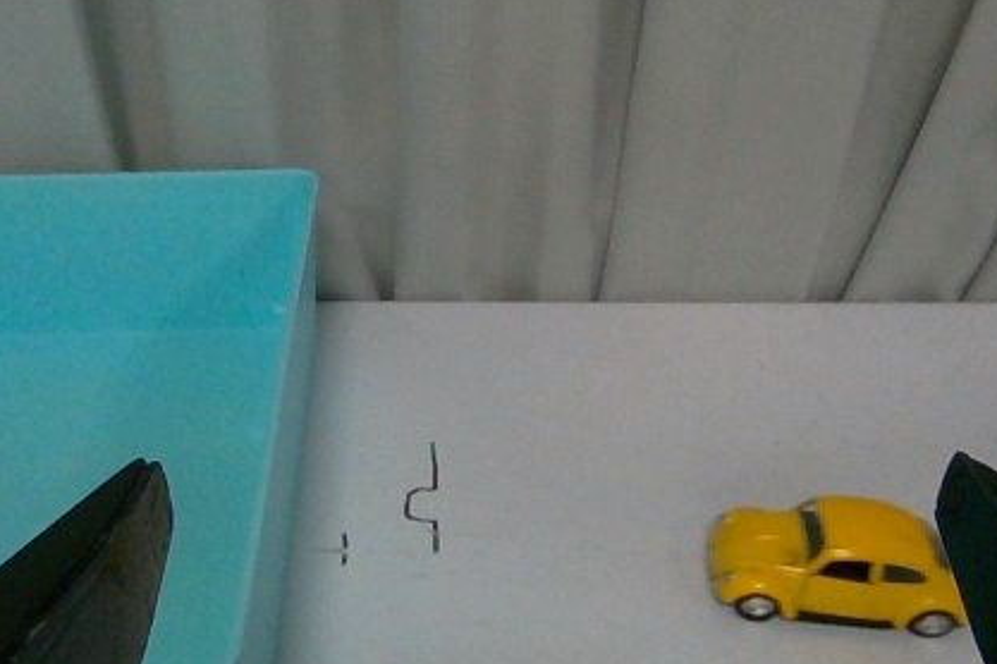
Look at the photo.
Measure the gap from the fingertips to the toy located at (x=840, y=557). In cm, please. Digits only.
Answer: 32.7
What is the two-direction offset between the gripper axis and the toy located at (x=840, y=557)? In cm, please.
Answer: 14.6 to the right, 22.0 down
